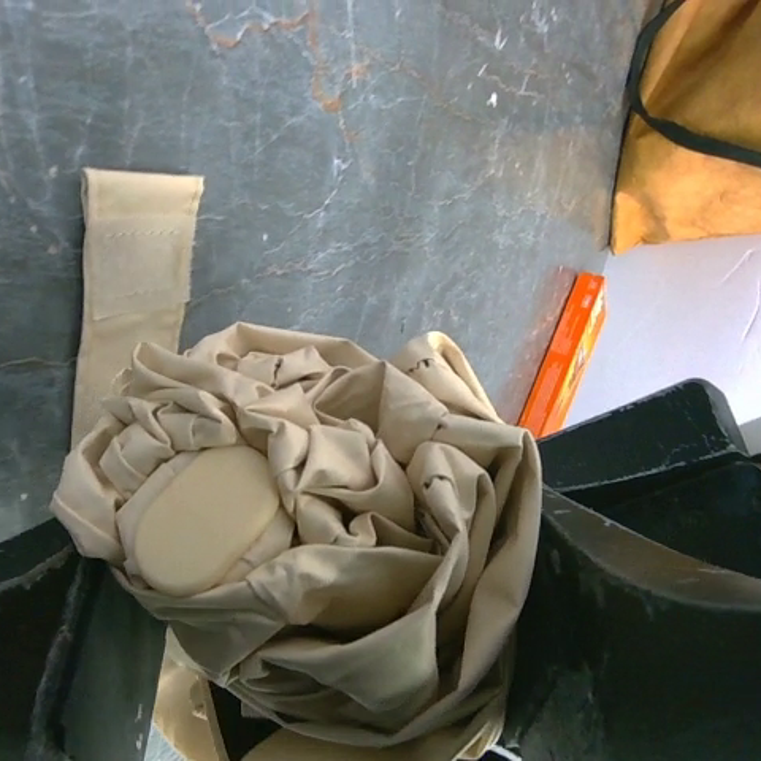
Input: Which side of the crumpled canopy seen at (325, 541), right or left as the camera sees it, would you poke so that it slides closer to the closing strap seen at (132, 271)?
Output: Right
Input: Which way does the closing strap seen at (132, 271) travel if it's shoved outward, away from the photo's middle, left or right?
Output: Left
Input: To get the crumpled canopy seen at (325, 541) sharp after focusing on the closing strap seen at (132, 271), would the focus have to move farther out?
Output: No
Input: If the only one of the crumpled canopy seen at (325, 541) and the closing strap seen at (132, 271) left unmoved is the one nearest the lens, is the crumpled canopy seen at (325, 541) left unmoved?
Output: Yes
